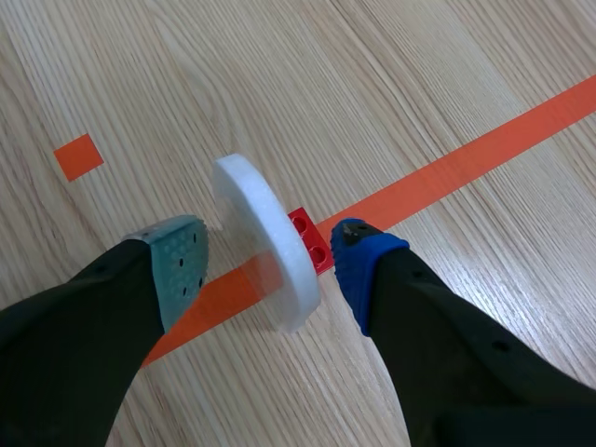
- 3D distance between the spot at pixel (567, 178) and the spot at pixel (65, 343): 26 cm
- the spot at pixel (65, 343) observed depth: 8 cm
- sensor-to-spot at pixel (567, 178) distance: 22 cm
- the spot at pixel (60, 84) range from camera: 20 cm
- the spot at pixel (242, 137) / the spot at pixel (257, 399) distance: 14 cm
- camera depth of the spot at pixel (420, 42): 23 cm
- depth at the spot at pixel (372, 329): 13 cm
